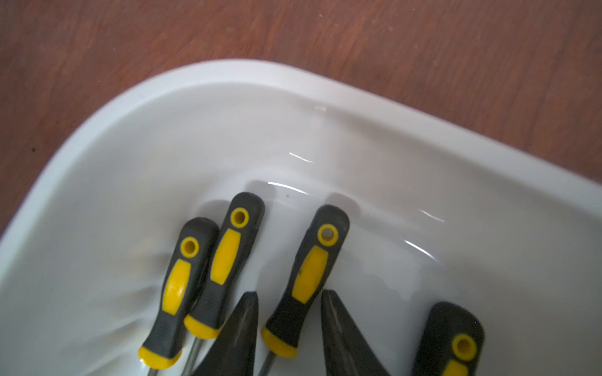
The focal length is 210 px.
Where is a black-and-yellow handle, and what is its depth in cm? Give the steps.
Position in the image: (160, 353)
Opposite edges: (162, 287), (193, 298)
Apparent size = √((193 - 162)² + (298 - 287)²) = 33 px
Real size ≈ 1.4 cm
Distance from the camera = focal length · real size / apparent size = 210 · 1.4 / 33 = 8.9 cm
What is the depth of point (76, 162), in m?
0.056
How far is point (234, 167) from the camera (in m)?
0.096
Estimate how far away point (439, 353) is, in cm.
8.0
